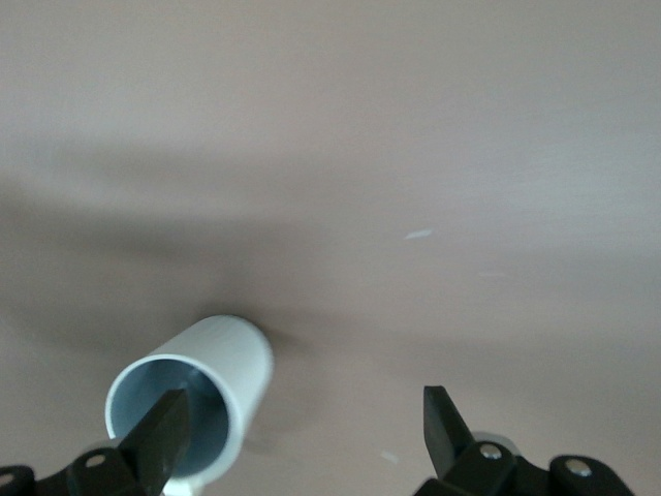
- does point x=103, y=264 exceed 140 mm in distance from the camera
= yes
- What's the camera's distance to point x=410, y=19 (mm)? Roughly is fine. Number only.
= 286
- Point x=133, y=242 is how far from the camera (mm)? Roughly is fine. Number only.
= 323
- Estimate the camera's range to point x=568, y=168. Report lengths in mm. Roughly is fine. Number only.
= 287
